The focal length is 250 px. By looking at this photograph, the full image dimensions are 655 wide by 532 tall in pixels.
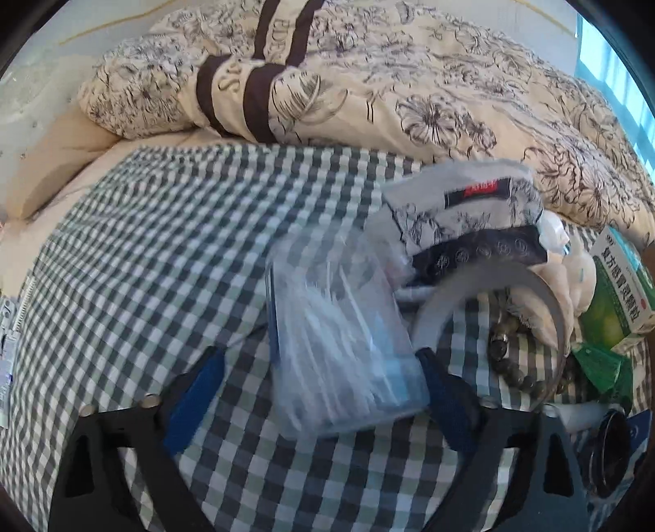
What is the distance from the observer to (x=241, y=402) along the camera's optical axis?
116 mm

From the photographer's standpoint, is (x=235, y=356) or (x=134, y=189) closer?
(x=235, y=356)

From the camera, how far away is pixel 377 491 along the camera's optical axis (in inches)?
3.40

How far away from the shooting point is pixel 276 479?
0.301ft

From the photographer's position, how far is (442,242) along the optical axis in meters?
0.133

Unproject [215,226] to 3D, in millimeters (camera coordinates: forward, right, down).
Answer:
(199, -86, -46)

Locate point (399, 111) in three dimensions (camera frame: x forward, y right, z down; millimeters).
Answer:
(207, 84, -174)

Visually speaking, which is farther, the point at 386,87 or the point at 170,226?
the point at 386,87

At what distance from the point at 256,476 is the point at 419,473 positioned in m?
0.080

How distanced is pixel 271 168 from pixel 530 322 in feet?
0.856

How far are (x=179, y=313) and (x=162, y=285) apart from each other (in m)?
0.032

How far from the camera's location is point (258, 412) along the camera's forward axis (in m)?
0.113

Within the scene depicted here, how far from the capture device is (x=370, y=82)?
9.19 inches

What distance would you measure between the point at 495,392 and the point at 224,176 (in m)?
0.299

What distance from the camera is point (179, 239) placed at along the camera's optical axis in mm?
190

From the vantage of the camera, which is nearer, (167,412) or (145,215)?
(167,412)

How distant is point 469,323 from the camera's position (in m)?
0.139

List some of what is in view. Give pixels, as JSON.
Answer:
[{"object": "plastic bag", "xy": [339, 344]}]
